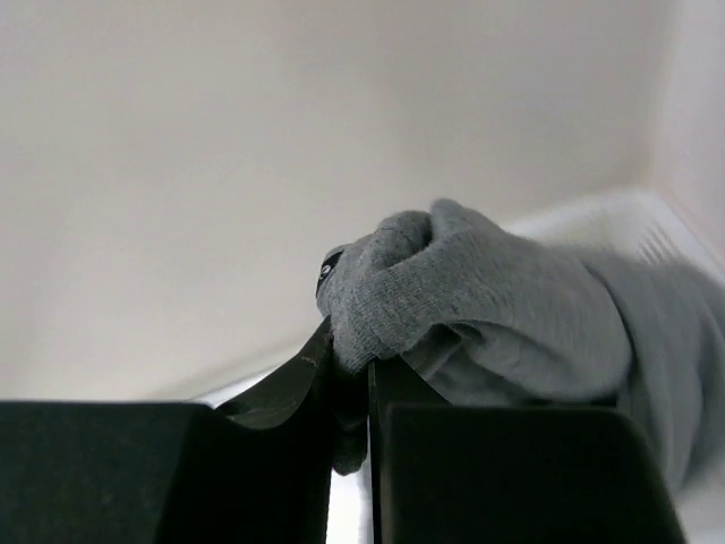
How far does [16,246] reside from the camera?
40.1 centimetres

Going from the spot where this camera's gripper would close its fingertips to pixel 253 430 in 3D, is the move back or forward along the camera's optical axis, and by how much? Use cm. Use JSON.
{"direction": "back", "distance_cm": 10.8}

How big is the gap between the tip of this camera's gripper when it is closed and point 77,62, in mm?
285

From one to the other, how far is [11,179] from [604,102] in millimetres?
519

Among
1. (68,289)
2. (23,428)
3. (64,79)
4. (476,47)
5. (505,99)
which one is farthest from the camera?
(68,289)

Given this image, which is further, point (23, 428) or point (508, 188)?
point (508, 188)

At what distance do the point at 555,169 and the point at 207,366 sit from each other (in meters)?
0.537

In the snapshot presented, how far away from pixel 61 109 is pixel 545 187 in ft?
1.505

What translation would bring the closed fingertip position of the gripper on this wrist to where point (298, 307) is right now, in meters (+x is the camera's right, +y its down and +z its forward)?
(-0.091, 0.032, 0.430)

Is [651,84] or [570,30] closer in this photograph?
[570,30]

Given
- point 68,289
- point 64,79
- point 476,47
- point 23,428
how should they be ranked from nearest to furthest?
1. point 23,428
2. point 64,79
3. point 476,47
4. point 68,289

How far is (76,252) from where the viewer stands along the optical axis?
421 millimetres

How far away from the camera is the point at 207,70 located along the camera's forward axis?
31.3 cm

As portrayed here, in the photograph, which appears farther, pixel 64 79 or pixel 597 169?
pixel 597 169

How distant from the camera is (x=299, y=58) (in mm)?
321

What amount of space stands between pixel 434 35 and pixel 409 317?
29.2 centimetres

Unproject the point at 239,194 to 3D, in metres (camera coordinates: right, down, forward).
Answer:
(-0.123, -0.068, 0.409)

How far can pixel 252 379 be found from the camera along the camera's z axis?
2.298 feet

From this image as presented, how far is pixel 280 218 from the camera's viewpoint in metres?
0.446

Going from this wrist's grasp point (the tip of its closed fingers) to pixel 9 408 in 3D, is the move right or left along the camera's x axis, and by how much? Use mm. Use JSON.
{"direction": "left", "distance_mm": 22}

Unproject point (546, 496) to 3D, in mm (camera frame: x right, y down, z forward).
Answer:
(12, 15, 30)

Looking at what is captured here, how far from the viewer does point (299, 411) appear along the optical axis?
7.3 cm

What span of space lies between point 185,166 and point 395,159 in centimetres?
18.6

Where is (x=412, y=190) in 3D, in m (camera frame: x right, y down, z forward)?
(0.041, -0.080, 0.458)

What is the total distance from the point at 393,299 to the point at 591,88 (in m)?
0.396

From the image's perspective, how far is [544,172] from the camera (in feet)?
1.582

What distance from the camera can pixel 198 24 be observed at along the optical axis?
28.8 cm
